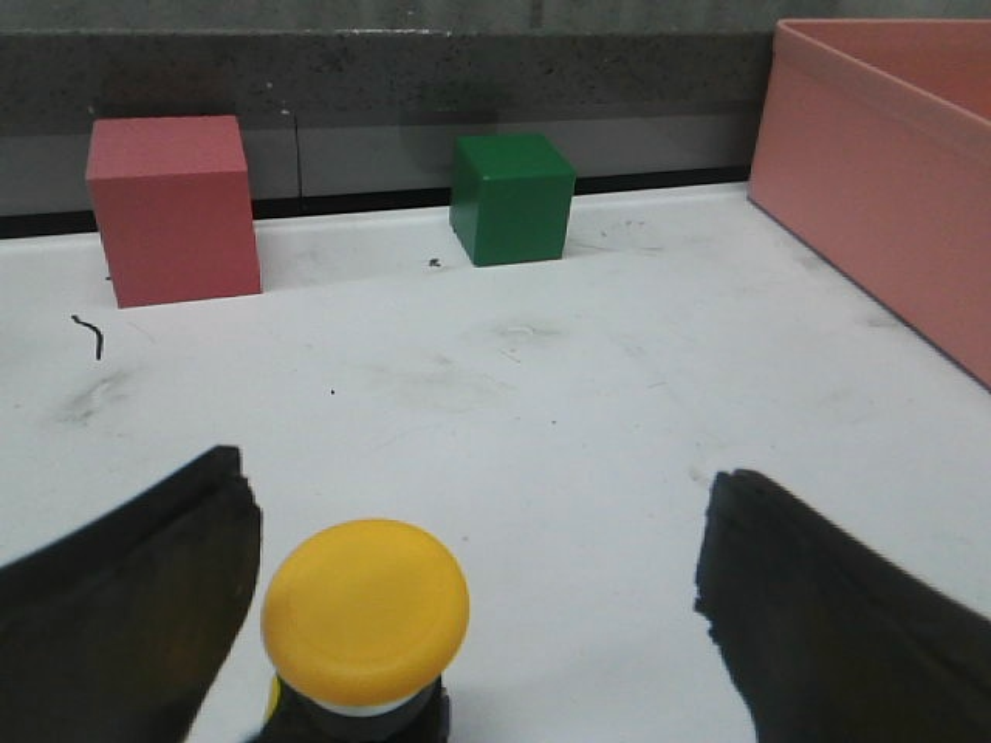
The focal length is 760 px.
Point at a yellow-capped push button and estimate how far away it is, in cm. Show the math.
Pixel: (366, 604)
Edges: (261, 622), (468, 603)
Size in the image = sqrt((468 - 261)^2 + (622 - 603)^2) = 208 px
Actual size ≈ 3.6 cm
Distance = focal length * actual size / size in the image = 760 * 3.6 / 208 = 13.2 cm
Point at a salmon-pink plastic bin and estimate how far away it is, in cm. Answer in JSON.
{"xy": [872, 161], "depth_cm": 36.7}
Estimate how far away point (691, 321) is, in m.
0.359
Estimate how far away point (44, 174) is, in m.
0.359
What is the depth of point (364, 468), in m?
0.266
